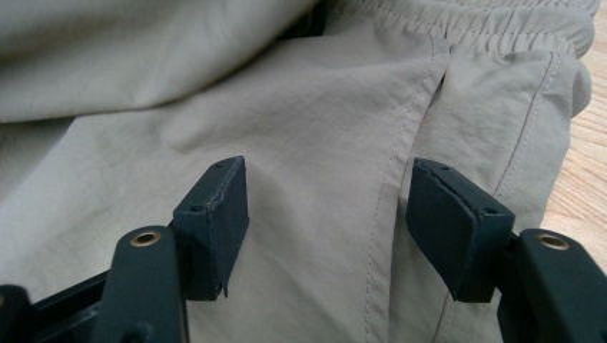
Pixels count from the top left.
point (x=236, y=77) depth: 0.158 metres
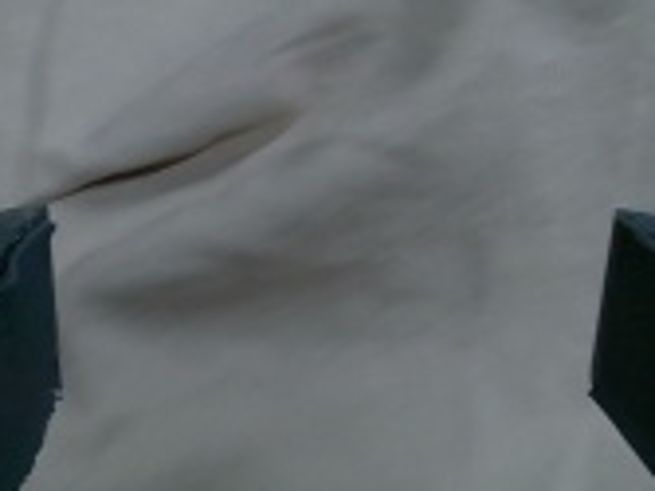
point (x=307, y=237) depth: 0.167 metres
